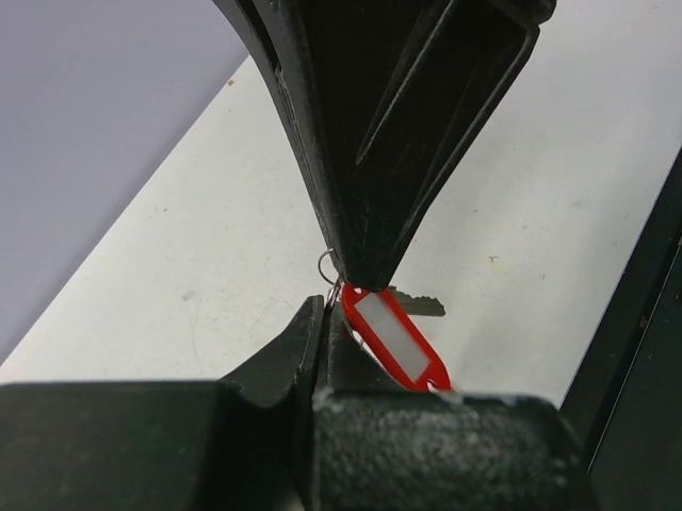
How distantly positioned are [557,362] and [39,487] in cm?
39.3

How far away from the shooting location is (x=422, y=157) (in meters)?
0.117

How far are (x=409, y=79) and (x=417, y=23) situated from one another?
13 mm

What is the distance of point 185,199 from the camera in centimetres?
66.5

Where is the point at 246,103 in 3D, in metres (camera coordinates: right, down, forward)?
(-0.159, -0.271, 0.722)

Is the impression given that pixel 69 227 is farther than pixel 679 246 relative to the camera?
Yes

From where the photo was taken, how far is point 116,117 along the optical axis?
0.669 metres

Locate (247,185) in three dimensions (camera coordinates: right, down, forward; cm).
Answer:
(-13.5, -11.1, 62.1)

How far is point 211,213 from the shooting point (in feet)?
2.045

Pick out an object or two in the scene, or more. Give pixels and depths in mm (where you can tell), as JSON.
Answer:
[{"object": "silver key blade", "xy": [425, 305], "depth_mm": 416}, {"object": "thin silver wire ring", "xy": [328, 263]}]

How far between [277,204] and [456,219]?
246mm

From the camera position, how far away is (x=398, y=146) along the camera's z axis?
11.4 cm

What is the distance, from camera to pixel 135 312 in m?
0.590

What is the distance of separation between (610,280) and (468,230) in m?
0.138

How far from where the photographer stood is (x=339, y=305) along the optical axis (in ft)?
0.431

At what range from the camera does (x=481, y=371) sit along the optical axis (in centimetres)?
37.5

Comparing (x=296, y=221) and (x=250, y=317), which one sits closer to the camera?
(x=250, y=317)

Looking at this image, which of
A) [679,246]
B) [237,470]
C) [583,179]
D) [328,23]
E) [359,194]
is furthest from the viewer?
[583,179]
